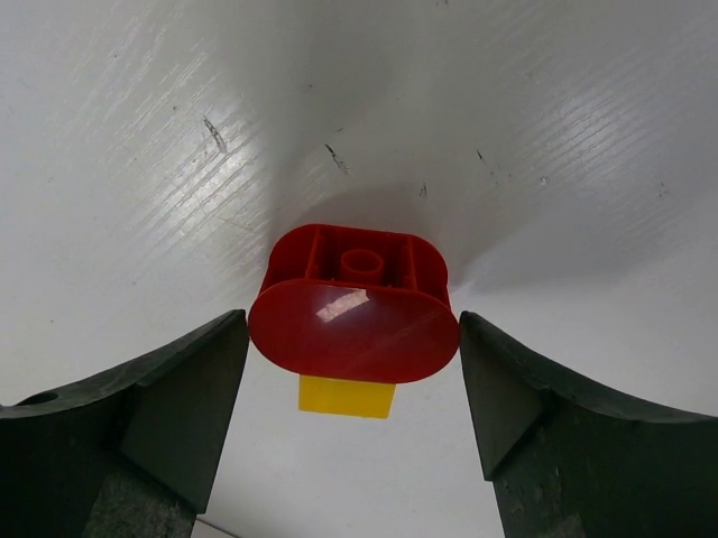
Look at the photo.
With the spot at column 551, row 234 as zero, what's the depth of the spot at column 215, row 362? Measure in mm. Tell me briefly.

Approximately -27 millimeters.

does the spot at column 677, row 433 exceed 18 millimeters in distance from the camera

yes

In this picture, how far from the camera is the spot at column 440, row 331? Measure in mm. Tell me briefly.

Maybe 128 millimeters.

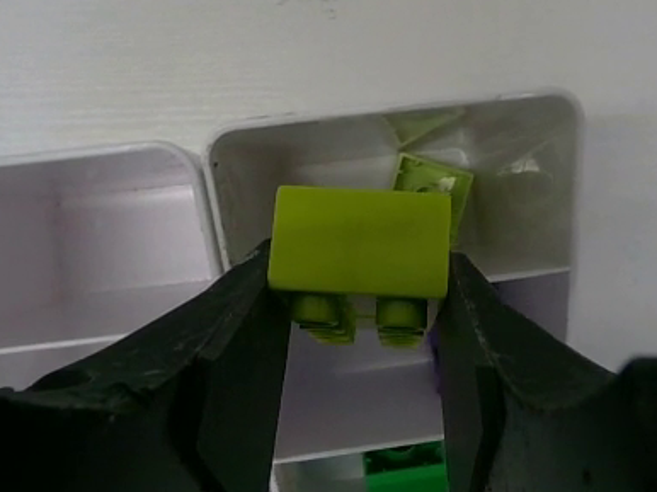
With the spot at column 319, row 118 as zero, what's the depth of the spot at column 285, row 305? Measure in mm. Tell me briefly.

Approximately -23 millimeters.

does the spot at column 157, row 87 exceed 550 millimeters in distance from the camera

no

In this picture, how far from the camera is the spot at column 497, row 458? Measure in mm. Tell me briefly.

Maybe 65 millimeters.

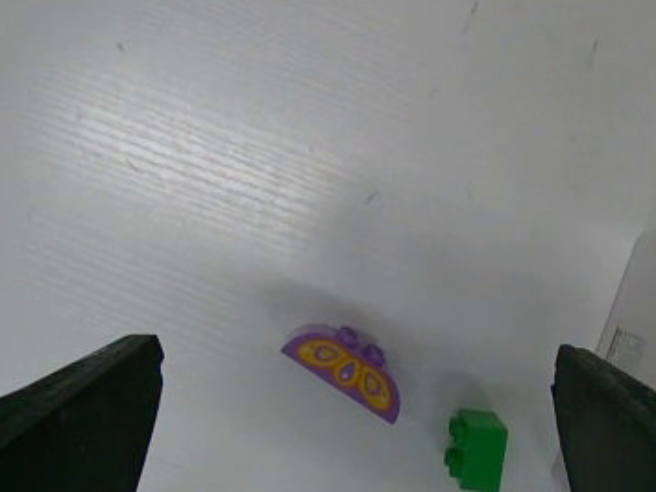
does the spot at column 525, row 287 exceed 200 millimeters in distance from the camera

yes

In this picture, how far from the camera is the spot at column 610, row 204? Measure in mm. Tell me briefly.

Maybe 361 millimeters.

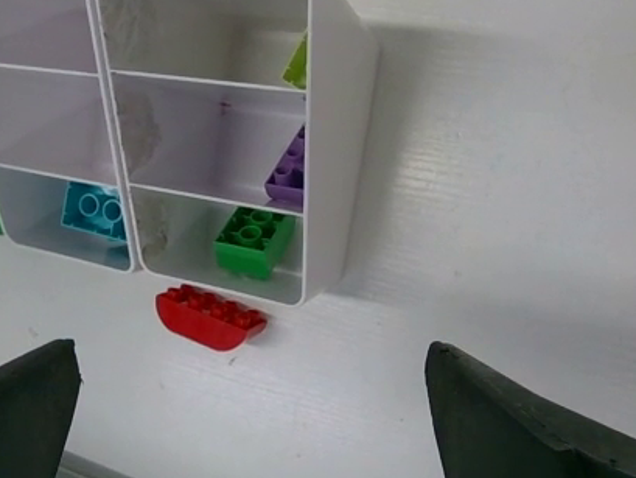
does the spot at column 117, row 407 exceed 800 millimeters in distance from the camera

no

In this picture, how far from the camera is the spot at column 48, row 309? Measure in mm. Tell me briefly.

Maybe 430 millimeters.

